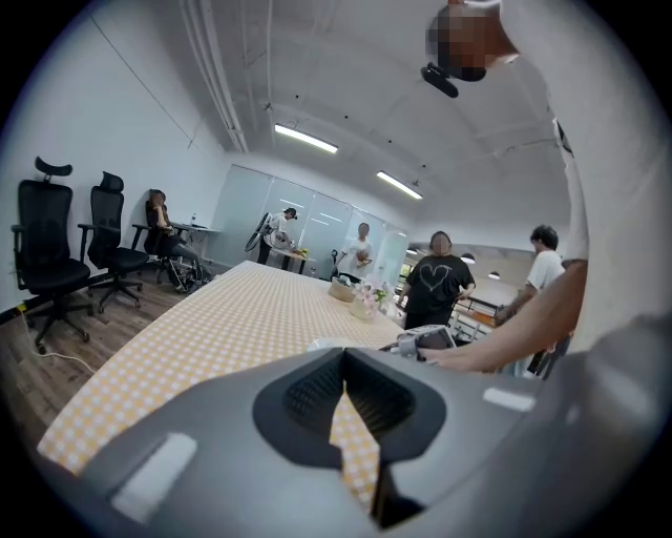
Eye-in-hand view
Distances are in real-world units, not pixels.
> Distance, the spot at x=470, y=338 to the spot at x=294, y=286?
~11.3 ft
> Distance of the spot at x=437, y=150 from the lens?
~8.7 ft
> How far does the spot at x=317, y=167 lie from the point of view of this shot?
~12.3 ft
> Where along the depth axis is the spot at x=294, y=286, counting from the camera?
~2.7 ft
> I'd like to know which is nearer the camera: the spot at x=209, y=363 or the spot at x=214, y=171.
the spot at x=209, y=363
